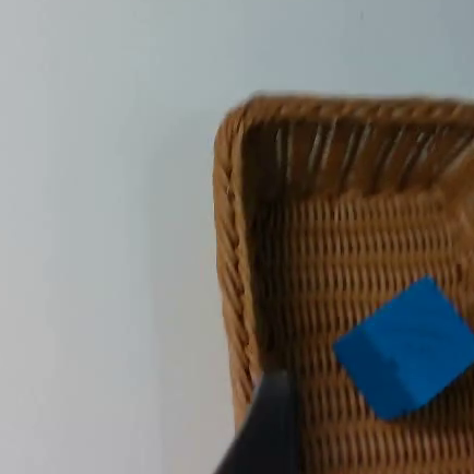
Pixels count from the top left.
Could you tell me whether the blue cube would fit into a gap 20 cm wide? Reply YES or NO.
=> YES
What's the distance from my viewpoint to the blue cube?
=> 34.5 cm
